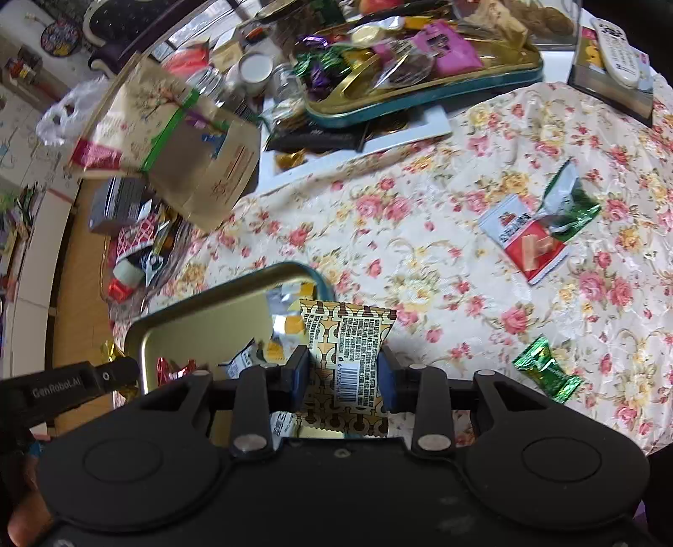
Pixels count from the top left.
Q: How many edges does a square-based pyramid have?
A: Eight edges
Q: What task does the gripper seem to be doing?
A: It seems to be moving wrapped snacks or sweets between the table and a tray.
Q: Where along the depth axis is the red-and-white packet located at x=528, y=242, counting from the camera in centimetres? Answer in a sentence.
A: I'd say 23.3 centimetres.
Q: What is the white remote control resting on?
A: A dark box-like object
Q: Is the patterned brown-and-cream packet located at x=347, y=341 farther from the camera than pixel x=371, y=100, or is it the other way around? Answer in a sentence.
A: Pixel x=371, y=100 is further away.
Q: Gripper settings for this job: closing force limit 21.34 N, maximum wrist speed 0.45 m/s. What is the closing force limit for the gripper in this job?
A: The closing force limit is 21.34 N.
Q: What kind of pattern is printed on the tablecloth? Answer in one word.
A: Floral
